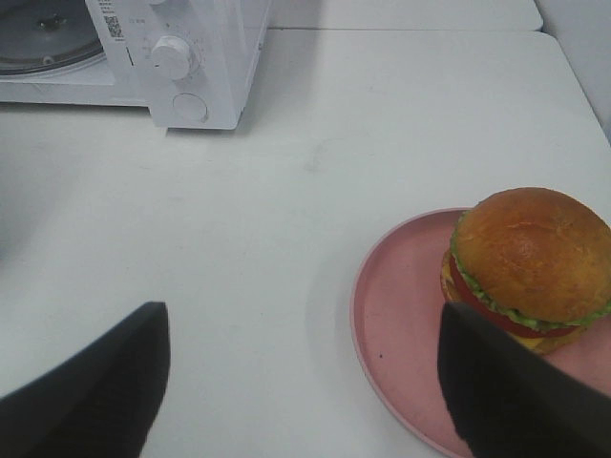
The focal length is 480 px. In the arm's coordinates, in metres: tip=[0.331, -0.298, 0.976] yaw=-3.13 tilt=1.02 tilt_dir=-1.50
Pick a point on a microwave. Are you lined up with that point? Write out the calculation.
Microwave: at (205, 57)
Going straight down, the gripper lands: below the image
Offset right in the image ≈ -0.103 m
Offset up in the image ≈ 0.349 m
Image right, in the arm's axes = (cos(yaw), sin(yaw)) = (cos(-3.13), sin(-3.13)) = (-1.000, -0.012)
Image up, in the arm's axes = (-sin(yaw), cos(yaw)) = (0.012, -1.000)
Move = offset right · image right + offset up · image up = -0.103 · (-1.000, -0.012) + 0.349 · (0.012, -1.000) = (0.107, -0.348) m
Goal = tip + move = (0.331, -0.298) + (0.107, -0.348) = (0.438, -0.646) m
Distance to move = √(0.107² + (-0.348)²) = 0.364 m
Lined up (within 0.02 m)? 0.364 ≥ 0.02, so no
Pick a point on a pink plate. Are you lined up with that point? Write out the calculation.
Pink plate: at (401, 334)
Going straight down, the gripper lands: below the image
Offset right in the image ≈ 0.058 m
Offset up in the image ≈ 0.101 m
Image right, in the arm's axes = (cos(yaw), sin(yaw)) = (cos(-3.13), sin(-3.13)) = (-1.000, -0.012)
Image up, in the arm's axes = (-sin(yaw), cos(yaw)) = (0.012, -1.000)
Move = offset right · image right + offset up · image up = 0.058 · (-1.000, -0.012) + 0.101 · (0.012, -1.000) = (-0.057, -0.102) m
Goal = tip + move = (0.331, -0.298) + (-0.057, -0.102) = (0.274, -0.400) m
Distance to move = √((-0.057)² + (-0.102)²) = 0.117 m
Lined up (within 0.02 m)? 0.117 ≥ 0.02, so no
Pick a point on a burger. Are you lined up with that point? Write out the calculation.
Burger: at (530, 268)
Going straight down, the gripper lands: below the image
Offset right in the image ≈ 0.132 m
Offset up in the image ≈ 0.106 m
Image right, in the arm's axes = (cos(yaw), sin(yaw)) = (cos(-3.13), sin(-3.13)) = (-1.000, -0.012)
Image up, in the arm's axes = (-sin(yaw), cos(yaw)) = (0.012, -1.000)
Move = offset right · image right + offset up · image up = 0.132 · (-1.000, -0.012) + 0.106 · (0.012, -1.000) = (-0.131, -0.108) m
Goal = tip + move = (0.331, -0.298) + (-0.131, -0.108) = (0.200, -0.406) m
Distance to move = √((-0.131)² + (-0.108)²) = 0.170 m
Lined up (within 0.02 m)? 0.170 ≥ 0.02, so no
